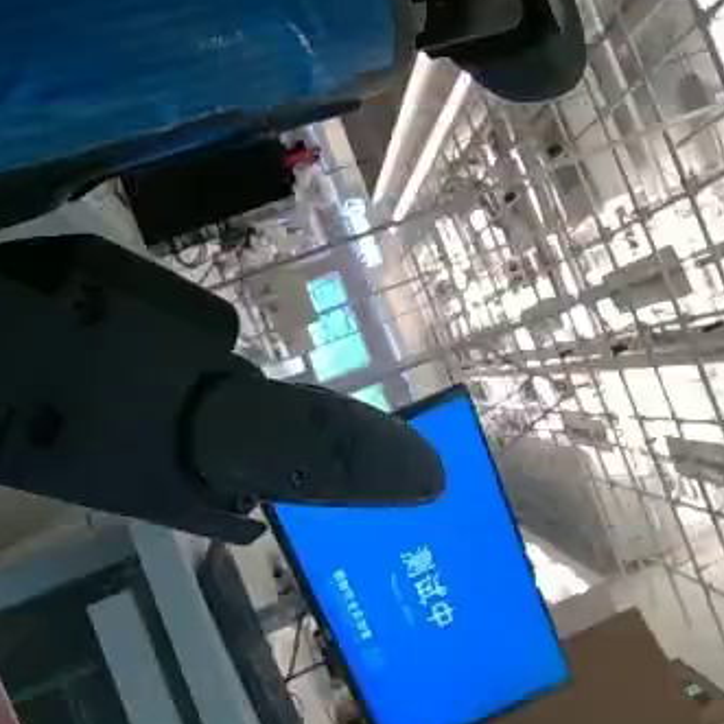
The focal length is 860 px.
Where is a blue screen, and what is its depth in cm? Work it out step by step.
Location: (429, 589)
Endpoints: (315, 623), (520, 534)
Size in the image = sqrt((520 - 315)^2 + (623 - 534)^2) = 223 px
True size ≈ 33.3 cm
Distance from the camera = focal length * true size / size in the image = 860 * 33.3 / 223 = 128.4 cm
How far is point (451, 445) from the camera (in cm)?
129.6
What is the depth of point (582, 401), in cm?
569.9
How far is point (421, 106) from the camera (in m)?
5.380
